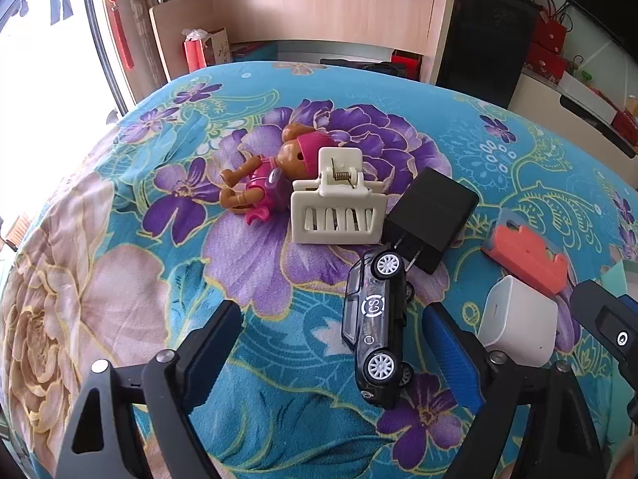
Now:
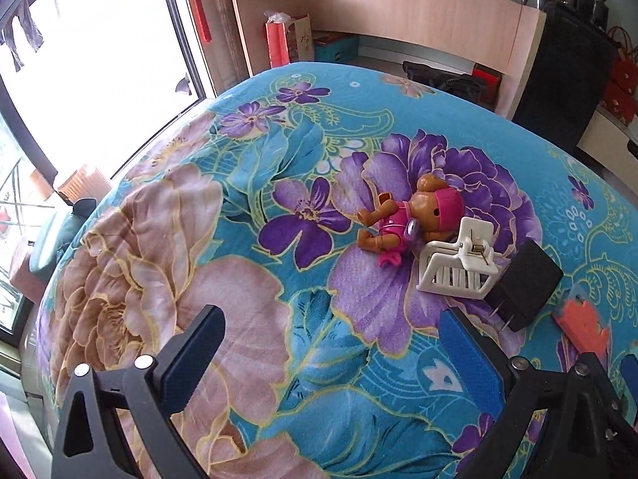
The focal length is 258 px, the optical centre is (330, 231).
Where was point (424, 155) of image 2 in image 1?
[306, 119]
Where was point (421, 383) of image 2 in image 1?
[312, 347]
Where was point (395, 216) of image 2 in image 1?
[258, 171]
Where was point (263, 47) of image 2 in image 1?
[183, 67]
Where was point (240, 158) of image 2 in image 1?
[134, 158]
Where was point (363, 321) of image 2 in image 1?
[236, 284]
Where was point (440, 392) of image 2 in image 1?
[340, 357]
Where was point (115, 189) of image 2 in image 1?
[39, 213]
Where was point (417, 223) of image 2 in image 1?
[279, 171]
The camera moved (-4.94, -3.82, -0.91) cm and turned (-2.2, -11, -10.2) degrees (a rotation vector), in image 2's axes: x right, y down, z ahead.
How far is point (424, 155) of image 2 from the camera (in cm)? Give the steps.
Same point in image 1: (306, 119)
Lens distortion: too large to triangulate
Depth by eye: about 22.4 cm
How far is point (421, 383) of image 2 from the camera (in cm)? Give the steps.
Same point in image 1: (312, 347)
Lens distortion: too large to triangulate
Depth by eye: about 12.6 cm
